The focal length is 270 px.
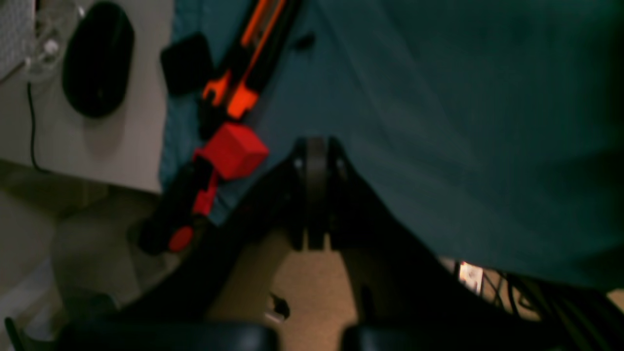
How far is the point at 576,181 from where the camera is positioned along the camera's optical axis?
14.8 centimetres

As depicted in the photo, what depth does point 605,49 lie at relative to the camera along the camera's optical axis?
0.459ft

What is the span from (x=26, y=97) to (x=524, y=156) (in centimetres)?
53.9

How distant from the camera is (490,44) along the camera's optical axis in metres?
0.158

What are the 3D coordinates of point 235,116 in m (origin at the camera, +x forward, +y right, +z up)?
(0.205, -0.063, 0.048)

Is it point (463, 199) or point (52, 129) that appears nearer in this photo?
point (463, 199)

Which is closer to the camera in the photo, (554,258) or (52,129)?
(554,258)

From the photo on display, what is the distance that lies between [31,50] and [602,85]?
0.532 m

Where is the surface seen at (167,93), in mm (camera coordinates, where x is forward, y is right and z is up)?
(251, -142, 81)

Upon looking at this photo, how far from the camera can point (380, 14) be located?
0.179 m

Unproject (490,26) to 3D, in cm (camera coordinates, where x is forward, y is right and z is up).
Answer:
(15.8, 10.5, 9.2)

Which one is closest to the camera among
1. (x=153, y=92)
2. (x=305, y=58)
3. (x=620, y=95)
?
(x=620, y=95)

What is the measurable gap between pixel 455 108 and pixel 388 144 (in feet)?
0.152

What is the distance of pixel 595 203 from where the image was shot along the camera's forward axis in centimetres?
14.6

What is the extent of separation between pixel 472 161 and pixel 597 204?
0.068 metres

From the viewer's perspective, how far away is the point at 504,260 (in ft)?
0.540

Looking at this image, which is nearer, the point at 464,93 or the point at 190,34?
the point at 464,93

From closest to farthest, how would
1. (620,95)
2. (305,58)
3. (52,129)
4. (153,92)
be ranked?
1. (620,95)
2. (305,58)
3. (153,92)
4. (52,129)

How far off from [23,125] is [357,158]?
446 mm

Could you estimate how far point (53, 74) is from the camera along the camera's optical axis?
0.309 metres

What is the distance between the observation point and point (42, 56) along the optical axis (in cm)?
30.2

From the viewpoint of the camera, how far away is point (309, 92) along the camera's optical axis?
0.201 m

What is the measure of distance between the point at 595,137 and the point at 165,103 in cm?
32.3
